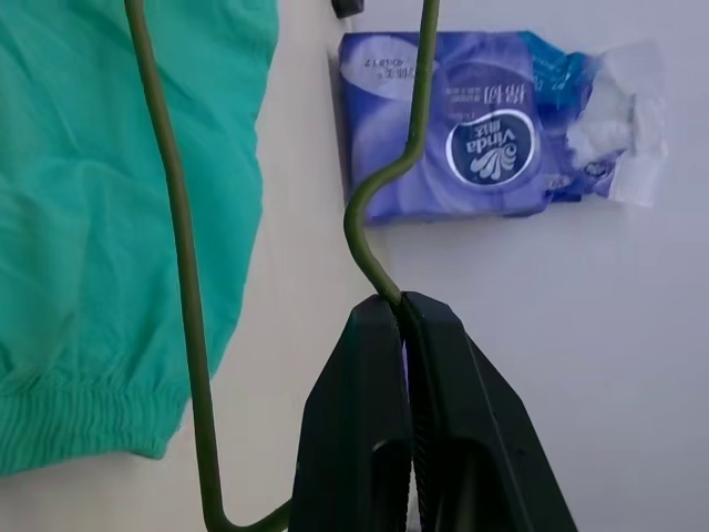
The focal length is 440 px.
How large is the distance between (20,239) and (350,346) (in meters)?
0.14

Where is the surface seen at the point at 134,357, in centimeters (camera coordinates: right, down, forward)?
(-9.7, 4.2, 19.7)

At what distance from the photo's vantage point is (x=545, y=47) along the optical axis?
0.58 meters

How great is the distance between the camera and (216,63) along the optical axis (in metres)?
0.28

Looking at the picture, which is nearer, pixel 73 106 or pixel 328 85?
pixel 73 106

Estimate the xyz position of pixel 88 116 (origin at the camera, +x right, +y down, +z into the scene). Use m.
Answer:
(-0.116, -0.067, 0.193)

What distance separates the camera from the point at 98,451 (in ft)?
0.55

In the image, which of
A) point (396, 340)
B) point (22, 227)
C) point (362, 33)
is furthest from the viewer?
point (362, 33)

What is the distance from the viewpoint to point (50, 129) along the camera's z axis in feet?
0.57

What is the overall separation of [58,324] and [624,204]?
716mm

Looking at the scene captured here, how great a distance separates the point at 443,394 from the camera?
0.06m

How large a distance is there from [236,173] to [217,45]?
3.52 inches

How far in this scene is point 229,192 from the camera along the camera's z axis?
26.4 cm

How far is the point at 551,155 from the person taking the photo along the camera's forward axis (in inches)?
23.14

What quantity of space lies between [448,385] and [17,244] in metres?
0.15

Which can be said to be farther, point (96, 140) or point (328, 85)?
point (328, 85)

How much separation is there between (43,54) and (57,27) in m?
0.02

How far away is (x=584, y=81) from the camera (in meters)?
0.58

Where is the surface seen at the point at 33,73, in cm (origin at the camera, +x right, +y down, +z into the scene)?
(-12.5, -7.6, 17.1)

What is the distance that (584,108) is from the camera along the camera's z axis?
0.58 meters

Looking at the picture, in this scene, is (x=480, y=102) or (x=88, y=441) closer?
(x=88, y=441)

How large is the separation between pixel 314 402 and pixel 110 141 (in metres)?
0.19

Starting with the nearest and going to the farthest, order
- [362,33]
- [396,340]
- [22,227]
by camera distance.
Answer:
1. [396,340]
2. [22,227]
3. [362,33]
